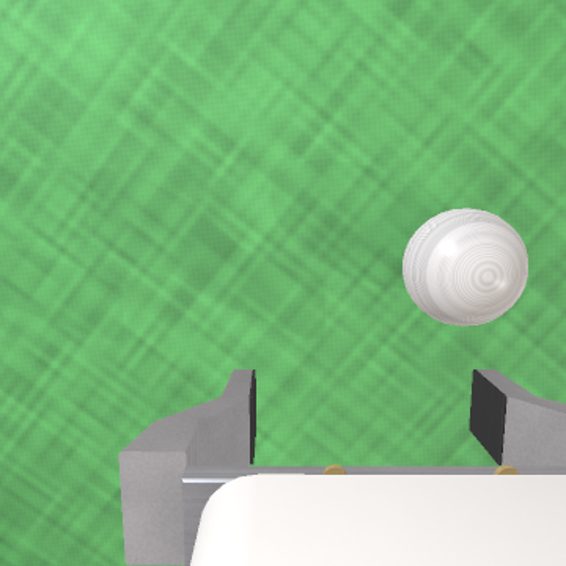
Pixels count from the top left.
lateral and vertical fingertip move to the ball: right 29 mm, up 45 mm
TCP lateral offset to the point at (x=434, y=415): right 36 mm
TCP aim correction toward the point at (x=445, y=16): right 30 mm, up 128 mm
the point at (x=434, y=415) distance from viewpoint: 201 mm
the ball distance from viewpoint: 151 mm
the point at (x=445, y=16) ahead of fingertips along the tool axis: 34 mm
